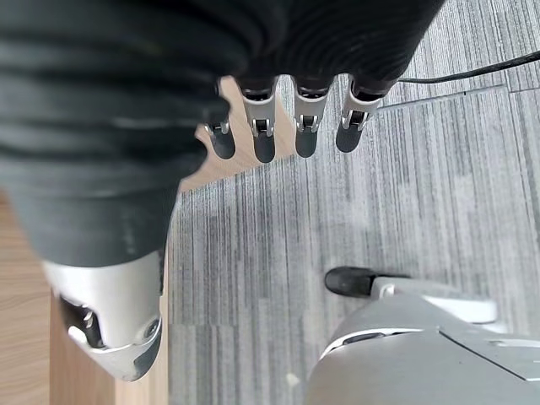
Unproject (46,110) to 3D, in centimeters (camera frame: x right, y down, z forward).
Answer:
(-3.6, -1.7, 4.5)

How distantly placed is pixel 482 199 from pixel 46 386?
35.84 inches

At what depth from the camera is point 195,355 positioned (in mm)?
629

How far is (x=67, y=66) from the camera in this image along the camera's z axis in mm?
43

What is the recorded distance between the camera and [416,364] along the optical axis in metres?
0.110

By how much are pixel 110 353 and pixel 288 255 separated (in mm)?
519

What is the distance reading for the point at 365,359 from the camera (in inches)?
4.87

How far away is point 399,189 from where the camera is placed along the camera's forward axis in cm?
54.1

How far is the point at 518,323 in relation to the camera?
17.46 inches

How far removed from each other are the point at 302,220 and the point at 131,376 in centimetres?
50.3

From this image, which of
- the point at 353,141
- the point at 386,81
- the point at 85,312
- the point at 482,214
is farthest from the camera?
the point at 482,214

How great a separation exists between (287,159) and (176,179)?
576 mm

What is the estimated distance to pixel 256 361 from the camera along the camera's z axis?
584 mm

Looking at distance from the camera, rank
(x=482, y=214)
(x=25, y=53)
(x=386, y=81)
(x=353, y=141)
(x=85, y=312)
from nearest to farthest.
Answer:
(x=25, y=53), (x=85, y=312), (x=386, y=81), (x=353, y=141), (x=482, y=214)

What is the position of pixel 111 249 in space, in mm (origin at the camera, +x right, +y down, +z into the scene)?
(-35, 8, 63)

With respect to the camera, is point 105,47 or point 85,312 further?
point 85,312

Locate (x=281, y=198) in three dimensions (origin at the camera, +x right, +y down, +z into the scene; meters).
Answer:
(0.055, -0.037, 0.613)

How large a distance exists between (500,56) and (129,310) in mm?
742

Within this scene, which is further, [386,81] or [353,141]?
[353,141]

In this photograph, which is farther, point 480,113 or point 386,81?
point 480,113

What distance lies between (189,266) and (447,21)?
78.2 centimetres

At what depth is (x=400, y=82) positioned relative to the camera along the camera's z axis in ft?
1.875

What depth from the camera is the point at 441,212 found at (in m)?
0.512
